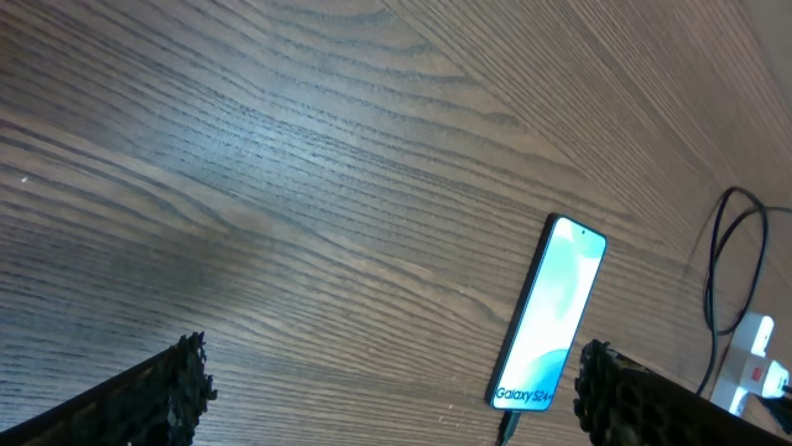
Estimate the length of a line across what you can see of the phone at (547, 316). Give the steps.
Physical size ≈ 15.6 cm
Edge pixels: (513, 411), (580, 224)
Apparent size = √((580 - 513)² + (411 - 224)²) = 199 px
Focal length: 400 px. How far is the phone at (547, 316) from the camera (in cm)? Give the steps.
Distance from the camera = focal length · physical size / apparent size = 400 · 15.6 / 199 = 31.4 cm
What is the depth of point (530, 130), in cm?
28.1
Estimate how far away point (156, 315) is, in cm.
18.1
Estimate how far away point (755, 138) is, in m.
0.480
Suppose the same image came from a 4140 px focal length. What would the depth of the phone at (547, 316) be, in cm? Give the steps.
Distance from the camera = focal length · physical size / apparent size = 4140 · 15.6 / 199 = 324.5 cm
